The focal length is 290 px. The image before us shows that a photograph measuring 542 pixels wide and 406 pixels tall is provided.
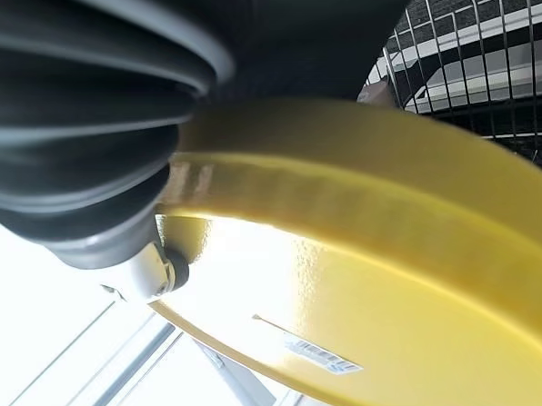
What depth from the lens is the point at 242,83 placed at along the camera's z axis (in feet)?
0.266

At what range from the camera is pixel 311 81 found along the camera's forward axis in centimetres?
8.9

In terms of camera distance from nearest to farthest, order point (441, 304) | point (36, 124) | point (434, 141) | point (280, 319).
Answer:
point (36, 124) → point (434, 141) → point (441, 304) → point (280, 319)

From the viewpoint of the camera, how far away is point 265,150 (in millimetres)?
74

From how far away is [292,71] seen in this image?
8.5cm

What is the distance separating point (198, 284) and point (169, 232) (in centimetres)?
4.0

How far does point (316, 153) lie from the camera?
0.074 m

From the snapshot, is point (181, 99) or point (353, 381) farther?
point (353, 381)

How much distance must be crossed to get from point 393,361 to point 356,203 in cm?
10.8

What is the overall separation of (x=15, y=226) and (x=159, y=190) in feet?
0.098

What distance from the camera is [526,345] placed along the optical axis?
7.8 centimetres

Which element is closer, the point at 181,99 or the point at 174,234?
the point at 181,99

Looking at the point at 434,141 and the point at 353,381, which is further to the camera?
the point at 353,381

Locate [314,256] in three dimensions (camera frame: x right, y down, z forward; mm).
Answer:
(17, 21, 113)

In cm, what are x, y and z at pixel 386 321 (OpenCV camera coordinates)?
(4.8, 5.0, 12.0)

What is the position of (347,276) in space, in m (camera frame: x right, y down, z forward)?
(0.030, 0.029, 0.114)

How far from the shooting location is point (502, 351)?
96mm

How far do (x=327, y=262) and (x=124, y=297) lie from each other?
7.4 centimetres

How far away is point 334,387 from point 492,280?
0.160 metres

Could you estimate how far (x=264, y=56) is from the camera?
80 millimetres

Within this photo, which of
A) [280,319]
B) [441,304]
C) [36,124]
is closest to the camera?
[36,124]

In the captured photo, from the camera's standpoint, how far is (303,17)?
7.1 centimetres

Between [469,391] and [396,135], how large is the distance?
121 millimetres
